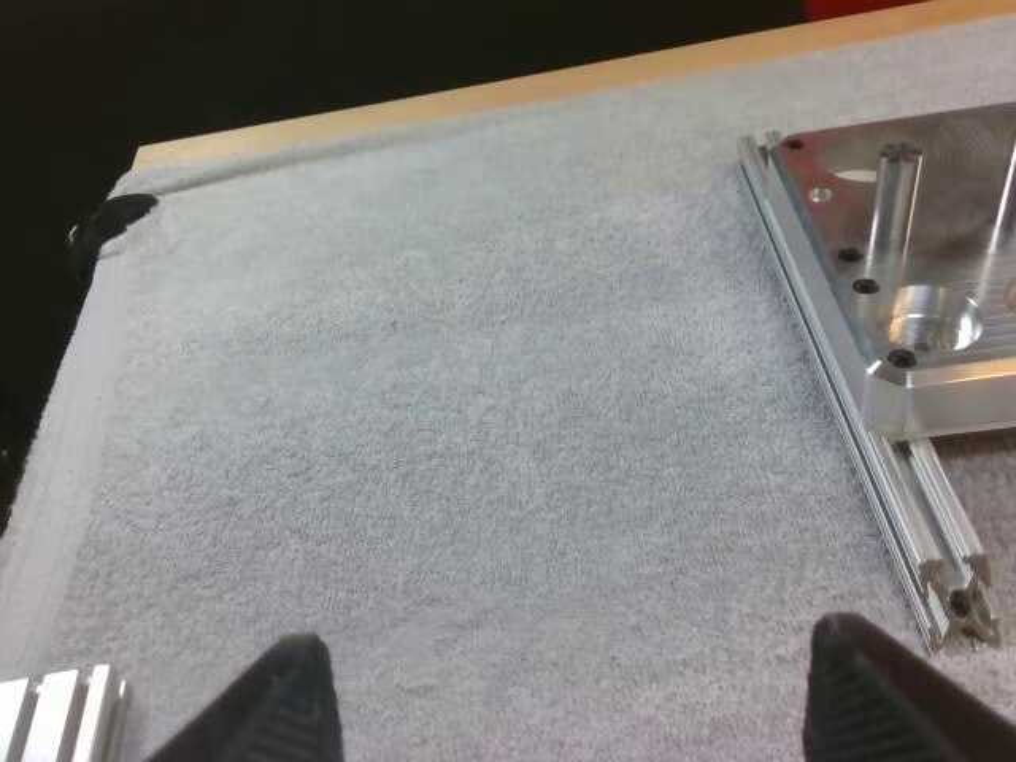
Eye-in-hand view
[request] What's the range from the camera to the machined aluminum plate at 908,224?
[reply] approximately 41.9 cm
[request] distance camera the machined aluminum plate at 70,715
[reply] approximately 36.2 cm
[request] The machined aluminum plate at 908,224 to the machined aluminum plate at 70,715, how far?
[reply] approximately 39.0 cm
